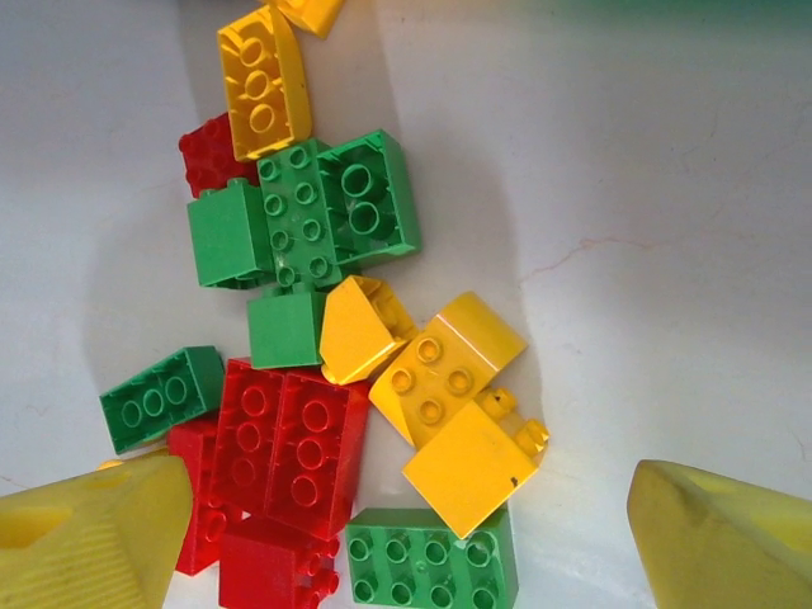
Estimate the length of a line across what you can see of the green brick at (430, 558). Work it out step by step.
Actual size ≈ 6.5 cm
Edges: (348, 560), (514, 556)
Size in the image = √((514 − 348)² + (560 − 556)²) = 166 px
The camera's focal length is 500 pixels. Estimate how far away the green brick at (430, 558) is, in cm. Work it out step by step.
Distance = focal length × actual size / size in the image = 500 × 6.5 / 166 = 19.6 cm
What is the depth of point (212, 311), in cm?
25.4
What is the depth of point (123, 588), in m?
0.07
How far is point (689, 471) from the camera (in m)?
0.09
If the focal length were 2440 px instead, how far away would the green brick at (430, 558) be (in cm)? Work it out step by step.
Distance = focal length × actual size / size in the image = 2440 × 6.5 / 166 = 95.5 cm
